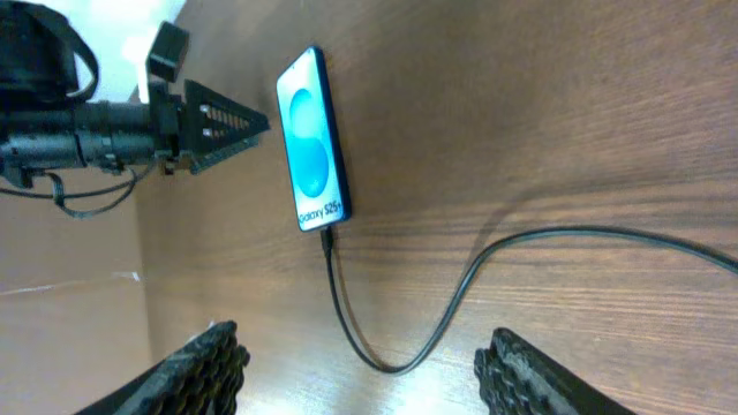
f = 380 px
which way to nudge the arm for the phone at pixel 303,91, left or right Looks like left.
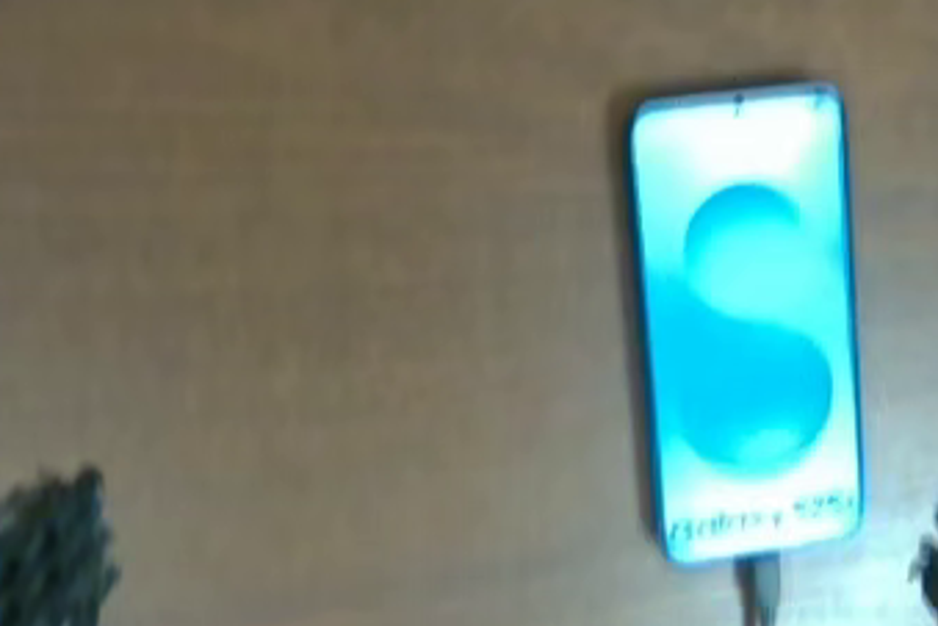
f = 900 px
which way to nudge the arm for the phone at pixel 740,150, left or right Looks like right.
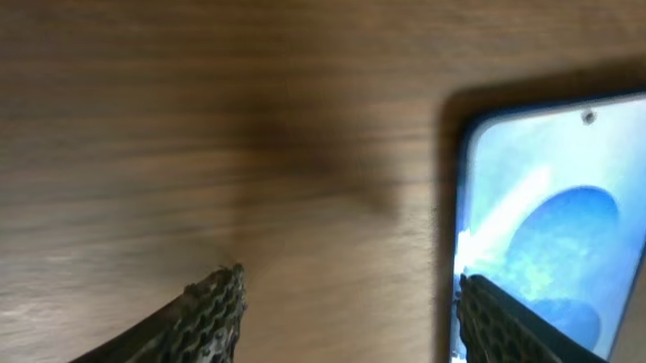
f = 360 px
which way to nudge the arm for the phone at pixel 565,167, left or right Looks like right.
